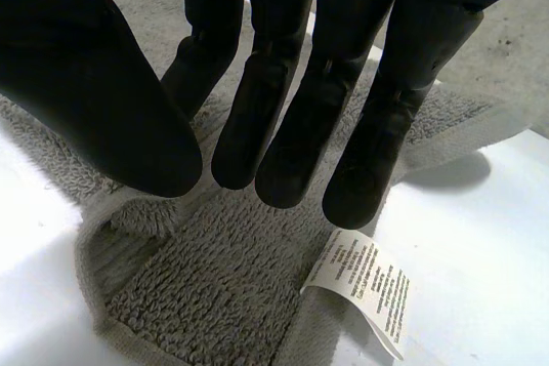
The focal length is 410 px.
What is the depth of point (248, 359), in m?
0.116
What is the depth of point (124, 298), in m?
0.120
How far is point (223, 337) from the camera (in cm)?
12.0
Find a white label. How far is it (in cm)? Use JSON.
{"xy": [365, 287], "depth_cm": 14.6}
